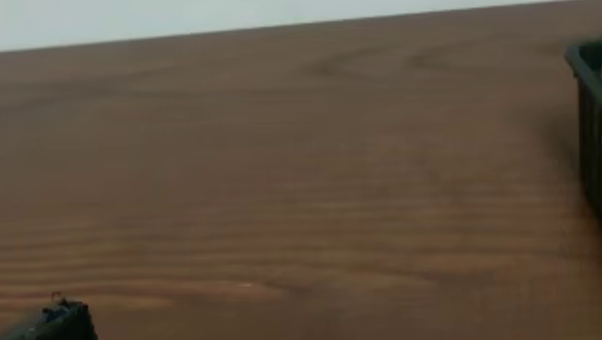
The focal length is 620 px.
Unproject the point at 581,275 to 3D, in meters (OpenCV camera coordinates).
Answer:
(0.143, 0.054, 0.307)

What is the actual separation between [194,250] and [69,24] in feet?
1.21

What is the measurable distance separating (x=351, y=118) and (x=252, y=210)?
0.12 metres

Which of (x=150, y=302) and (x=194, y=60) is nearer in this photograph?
(x=150, y=302)

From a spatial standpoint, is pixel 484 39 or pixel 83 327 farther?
pixel 484 39

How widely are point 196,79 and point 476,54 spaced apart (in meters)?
0.24

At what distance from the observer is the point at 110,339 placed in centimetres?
32.8

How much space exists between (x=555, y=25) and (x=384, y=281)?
1.107ft

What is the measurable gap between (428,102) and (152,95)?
0.23 metres

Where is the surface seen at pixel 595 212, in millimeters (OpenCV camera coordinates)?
(168, 25, 340)

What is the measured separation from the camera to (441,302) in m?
0.31

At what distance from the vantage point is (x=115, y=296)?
1.152ft

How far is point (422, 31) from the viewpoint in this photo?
56.6 centimetres

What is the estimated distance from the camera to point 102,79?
22.60 inches

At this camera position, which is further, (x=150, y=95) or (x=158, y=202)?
(x=150, y=95)

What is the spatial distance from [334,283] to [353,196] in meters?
0.07

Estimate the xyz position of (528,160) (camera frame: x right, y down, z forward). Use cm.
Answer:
(14.7, -0.6, 38.8)

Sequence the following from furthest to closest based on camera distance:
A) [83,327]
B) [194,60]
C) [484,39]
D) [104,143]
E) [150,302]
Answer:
[194,60] > [484,39] > [104,143] > [150,302] > [83,327]

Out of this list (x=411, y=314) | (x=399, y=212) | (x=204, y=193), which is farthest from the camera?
(x=204, y=193)

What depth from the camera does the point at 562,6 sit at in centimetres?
56.9

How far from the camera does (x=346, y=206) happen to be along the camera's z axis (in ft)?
1.25

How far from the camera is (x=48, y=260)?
0.39 metres

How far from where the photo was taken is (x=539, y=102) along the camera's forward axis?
0.44 meters
